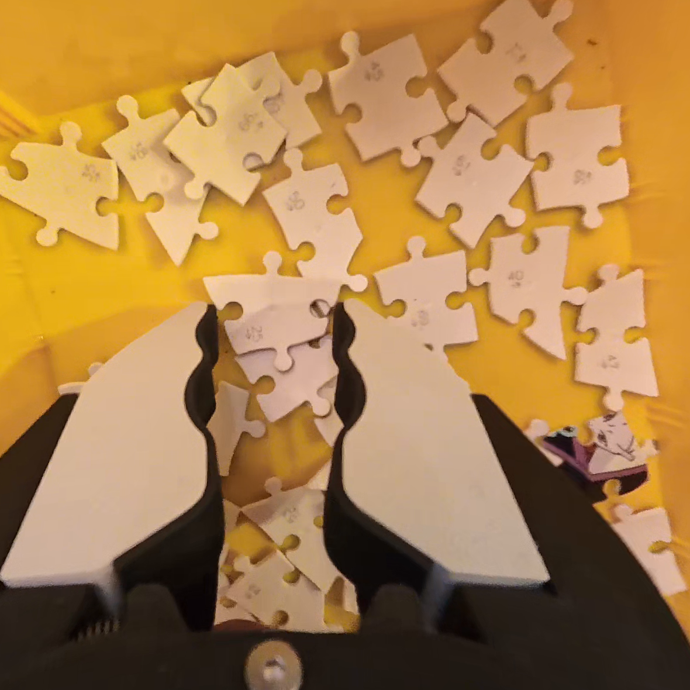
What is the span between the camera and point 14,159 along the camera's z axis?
0.121 metres

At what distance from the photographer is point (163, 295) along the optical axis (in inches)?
5.35

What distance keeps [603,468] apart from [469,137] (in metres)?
0.112

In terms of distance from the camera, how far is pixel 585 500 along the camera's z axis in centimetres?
7.8

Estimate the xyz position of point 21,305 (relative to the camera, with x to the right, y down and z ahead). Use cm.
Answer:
(-9.4, -1.1, 12.3)

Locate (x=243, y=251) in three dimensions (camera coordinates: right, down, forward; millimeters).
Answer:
(-32, -28, 138)

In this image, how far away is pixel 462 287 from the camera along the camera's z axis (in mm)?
148

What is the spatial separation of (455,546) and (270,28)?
125 millimetres

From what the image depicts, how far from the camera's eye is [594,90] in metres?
0.149

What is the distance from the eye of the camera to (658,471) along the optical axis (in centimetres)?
17.3

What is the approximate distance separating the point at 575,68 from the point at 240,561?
7.07 inches

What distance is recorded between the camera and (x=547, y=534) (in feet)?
0.236

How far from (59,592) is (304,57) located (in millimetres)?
139

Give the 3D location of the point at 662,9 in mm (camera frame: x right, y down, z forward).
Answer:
(80, -87, 136)

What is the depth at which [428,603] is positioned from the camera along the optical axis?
66 mm

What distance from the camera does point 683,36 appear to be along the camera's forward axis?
0.133 metres
